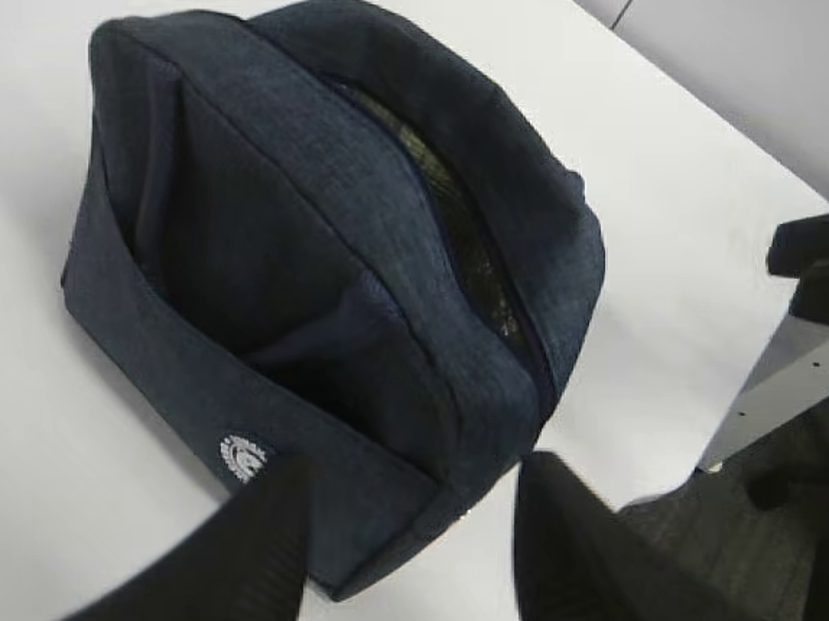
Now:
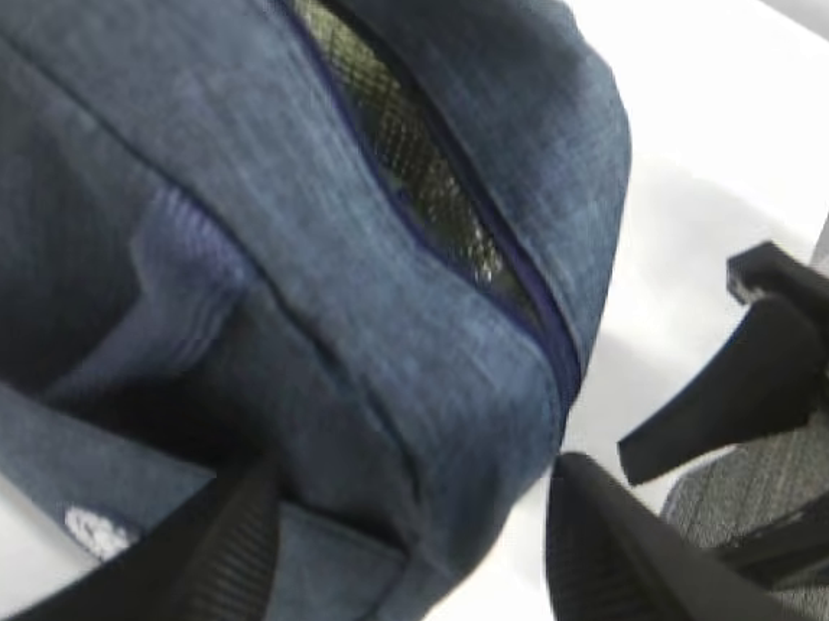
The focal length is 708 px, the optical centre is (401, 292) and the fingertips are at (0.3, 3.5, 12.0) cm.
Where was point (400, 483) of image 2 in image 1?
[450, 431]
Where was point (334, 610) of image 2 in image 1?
[386, 520]
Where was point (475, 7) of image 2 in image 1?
[519, 172]
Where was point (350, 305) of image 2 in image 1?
[439, 337]
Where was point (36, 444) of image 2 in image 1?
[227, 390]
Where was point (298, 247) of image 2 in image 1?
[418, 305]
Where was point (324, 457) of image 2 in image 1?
[406, 418]
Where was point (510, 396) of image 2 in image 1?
[513, 399]
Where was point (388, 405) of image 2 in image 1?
[454, 388]
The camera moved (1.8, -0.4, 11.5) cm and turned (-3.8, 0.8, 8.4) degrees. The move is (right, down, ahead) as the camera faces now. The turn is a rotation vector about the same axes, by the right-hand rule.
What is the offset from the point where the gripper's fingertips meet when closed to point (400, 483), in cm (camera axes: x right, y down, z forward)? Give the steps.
Same point in image 1: (450, 431)
Lens distortion: small
Corrected for the turn = (450, 431) rotated by (3.8, -0.8, -8.4) degrees = (456, 375)
Shift in y = 375 − 483 = -108 px
Pixels from centre = 375 − 292 = 83 px
Depth = (focal length × move down − pixels from centre × move ahead) ÷ shift = (708 × (-0.4) − 83 × 11.5) ÷ (-108) = (-283.2 − 954.5) ÷ (-108) = -1237.7 ÷ (-108) = 11.5 cm
Right of the camera = (x − centre x) × depth ÷ focal length = (400 − 401) × 11.5 ÷ 708 = 0.0 cm
Down from the camera = (y − centre y) × depth ÷ focal length = (483 − 292) × 11.5 ÷ 708 = 3.1 cm
From the fingertips = (right, down, depth) − fingertips = (0.0, 3.1, 11.5) − (0.3, 3.5, 12.0) = (-0.3, -0.4, -0.5) cm
Between the fingers? yes
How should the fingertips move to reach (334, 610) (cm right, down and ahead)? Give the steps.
Same point in image 1: (386, 520)
Lens distortion: small
Corrected for the turn = (386, 520) rotated by (3.8, -0.8, -8.4) degrees = (406, 470)
Shift in y = 470 − 610 = -140 px
Pixels from centre = 470 − 292 = 178 px
Depth = (focal length × move down − pixels from centre × move ahead) ÷ shift = (708 × (-0.4) − 178 × 11.5) ÷ (-140) = (-283.2 − 2047) ÷ (-140) = -2330.2 ÷ (-140) = 16.6 cm
Right of the camera = (x − centre x) × depth ÷ focal length = (334 − 401) × 16.6 ÷ 708 = -1.6 cm
Down from the camera = (y − centre y) × depth ÷ focal length = (610 − 292) × 16.6 ÷ 708 = 7.5 cm
From the fingertips = (right, down, depth) − fingertips = (-1.6, 7.5, 16.6) − (0.3, 3.5, 12.0) = (-1.9, 4.0, 4.6) cm
Between the fingers? no
